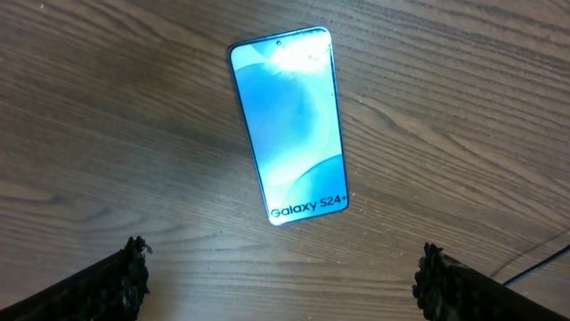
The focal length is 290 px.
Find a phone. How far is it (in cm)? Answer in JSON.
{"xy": [281, 63], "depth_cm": 21.1}
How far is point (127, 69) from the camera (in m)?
0.208
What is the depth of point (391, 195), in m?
0.278
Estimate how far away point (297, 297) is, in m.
0.315
